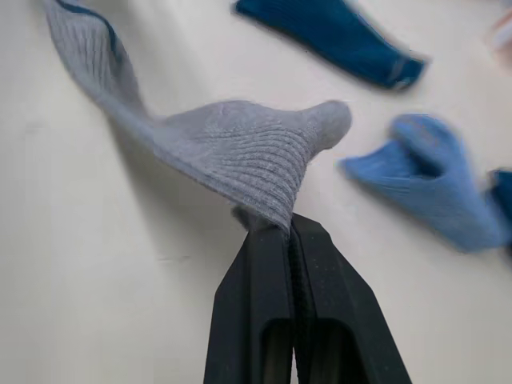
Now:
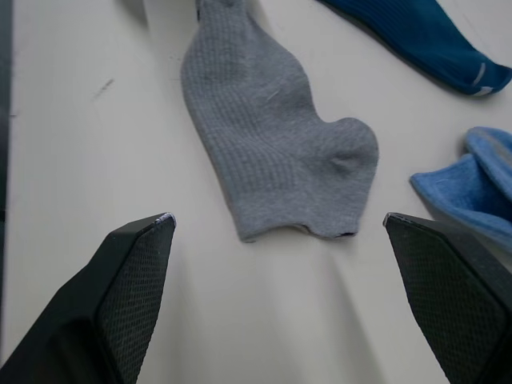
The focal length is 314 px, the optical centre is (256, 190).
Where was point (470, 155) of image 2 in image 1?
[390, 139]
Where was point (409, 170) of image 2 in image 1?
[340, 159]
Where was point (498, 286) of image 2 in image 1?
on the gripper
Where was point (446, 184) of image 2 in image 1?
[372, 166]
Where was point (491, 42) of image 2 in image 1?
[405, 37]
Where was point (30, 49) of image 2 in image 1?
out of view
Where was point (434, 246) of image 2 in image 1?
on the gripper
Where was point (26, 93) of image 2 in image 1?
out of view
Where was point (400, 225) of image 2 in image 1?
on the gripper
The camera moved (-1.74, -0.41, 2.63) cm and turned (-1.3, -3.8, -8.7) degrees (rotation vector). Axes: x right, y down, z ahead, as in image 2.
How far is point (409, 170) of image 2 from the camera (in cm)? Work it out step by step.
Match in image 1: (340, 159)
Lens distortion: small
Corrected for the turn = (340, 159) rotated by (1.3, 3.8, 8.7) degrees = (367, 166)
Shift in x = 367 - 409 = -42 px
Pixels from centre = 367 - 256 = 111 px
Depth = (focal length * move right - pixels from centre * move ahead) / shift = (314 * (-1.74) - 111 * 2.63) / (-42) = (-546.36 - 291.93) / (-42) = -838.29 / (-42) = 20.0 cm
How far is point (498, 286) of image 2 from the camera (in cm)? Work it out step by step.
Match in image 1: it moves with the camera, so can't triangulate
Depth ~ 5.9 cm
